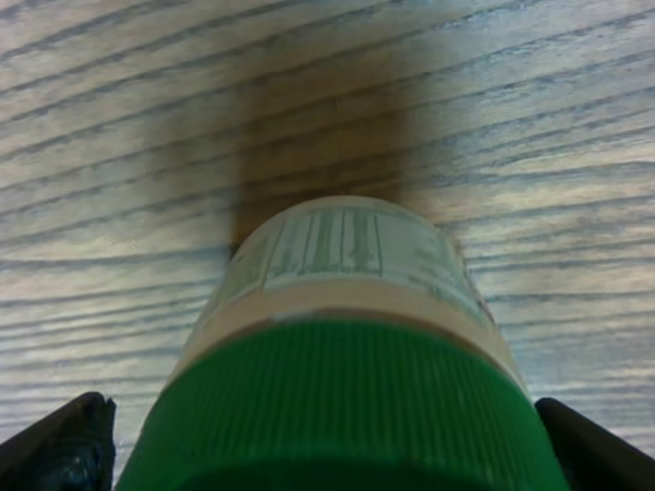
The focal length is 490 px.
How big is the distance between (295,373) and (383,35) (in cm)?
8.2

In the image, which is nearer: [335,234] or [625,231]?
[335,234]

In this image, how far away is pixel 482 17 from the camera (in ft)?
0.353

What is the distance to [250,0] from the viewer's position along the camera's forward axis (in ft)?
0.354

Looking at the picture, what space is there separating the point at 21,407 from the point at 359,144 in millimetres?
136

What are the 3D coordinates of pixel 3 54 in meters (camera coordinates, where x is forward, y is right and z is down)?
(0.115, -0.076, -0.045)

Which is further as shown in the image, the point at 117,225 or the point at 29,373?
the point at 29,373

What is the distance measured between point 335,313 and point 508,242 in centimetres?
7.5

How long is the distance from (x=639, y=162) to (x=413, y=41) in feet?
0.208

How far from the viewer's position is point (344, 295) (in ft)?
0.244

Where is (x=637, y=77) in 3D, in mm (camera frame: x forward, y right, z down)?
(111, 72, -39)

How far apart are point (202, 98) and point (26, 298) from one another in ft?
0.262

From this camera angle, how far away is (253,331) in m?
0.071

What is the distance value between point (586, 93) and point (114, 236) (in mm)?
124

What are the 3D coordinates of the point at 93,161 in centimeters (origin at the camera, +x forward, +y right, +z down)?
(12.4, -5.9, -2.1)

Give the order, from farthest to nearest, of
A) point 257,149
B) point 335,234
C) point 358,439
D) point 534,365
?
point 534,365 > point 257,149 > point 335,234 > point 358,439

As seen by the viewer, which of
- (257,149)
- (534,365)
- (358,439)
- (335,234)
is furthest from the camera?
(534,365)

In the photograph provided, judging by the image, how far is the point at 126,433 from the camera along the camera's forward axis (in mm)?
159

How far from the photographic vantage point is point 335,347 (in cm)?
6.5

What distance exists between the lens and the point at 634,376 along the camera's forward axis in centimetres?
14.3

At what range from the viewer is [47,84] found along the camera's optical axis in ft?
0.384

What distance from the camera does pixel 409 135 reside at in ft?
0.388

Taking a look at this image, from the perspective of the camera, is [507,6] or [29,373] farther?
[29,373]
